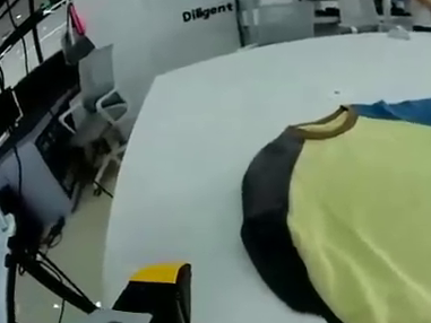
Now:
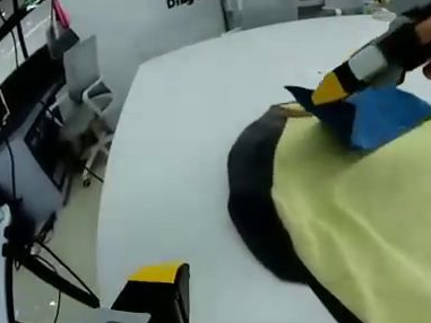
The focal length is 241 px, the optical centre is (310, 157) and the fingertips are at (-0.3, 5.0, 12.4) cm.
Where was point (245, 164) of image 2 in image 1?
[260, 188]
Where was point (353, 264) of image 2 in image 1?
[371, 298]
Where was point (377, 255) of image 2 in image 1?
[394, 287]
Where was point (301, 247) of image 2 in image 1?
[317, 277]
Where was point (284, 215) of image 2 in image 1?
[299, 242]
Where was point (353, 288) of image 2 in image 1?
[370, 322]
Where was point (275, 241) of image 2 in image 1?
[290, 270]
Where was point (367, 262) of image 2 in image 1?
[384, 294]
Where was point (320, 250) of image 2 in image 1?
[337, 280]
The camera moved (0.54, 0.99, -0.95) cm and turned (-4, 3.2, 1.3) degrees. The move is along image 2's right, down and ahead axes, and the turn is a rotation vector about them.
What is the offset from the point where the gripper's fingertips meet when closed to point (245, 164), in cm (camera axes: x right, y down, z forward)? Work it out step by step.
Match in image 1: (260, 188)
Lens distortion: small
With the camera's turn undone = (260, 188) rotated by (4, -3.2, -1.3) degrees = (247, 173)
Shift in y = 173 - 164 = 9 px, too small to triangulate
Depth by eye ~ 28.3 cm
Right of the camera ~ -7.9 cm
Down from the camera ~ 0.9 cm
From the fingertips = (right, down, depth) - fingertips = (-7.9, 0.9, 28.3) - (-0.3, 5.0, 12.4) = (-7.6, -4.1, 15.9) cm
Between the fingers? no
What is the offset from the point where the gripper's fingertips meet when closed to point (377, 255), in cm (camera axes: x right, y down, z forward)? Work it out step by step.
Match in image 1: (394, 287)
Lens distortion: too large to triangulate
Depth by eye ~ 21.3 cm
Right of the camera ~ 6.5 cm
Down from the camera ~ 9.6 cm
From the fingertips = (right, down, depth) - fingertips = (6.5, 9.6, 21.3) - (-0.3, 5.0, 12.4) = (6.8, 4.6, 8.9) cm
Between the fingers? no
